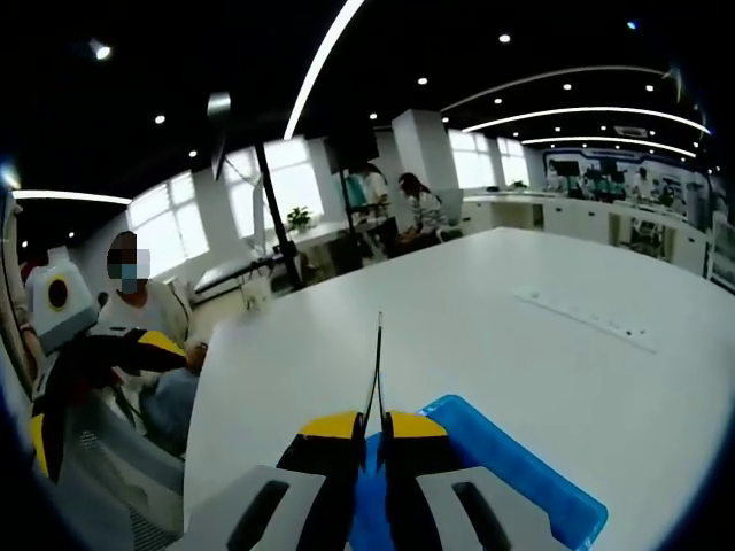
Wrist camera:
Prompt: Which is further off, the point at (457, 315) or the point at (530, 327)?
Response: point at (457, 315)

Prompt: How much more remote from the camera is the point at (504, 142) than the point at (349, 372), in cm? Leave out the unit.
Response: 463.1

Prompt: So how far away from us is the point at (507, 226) in this picture, in cm? Leave out the unit.
Response: 268.4

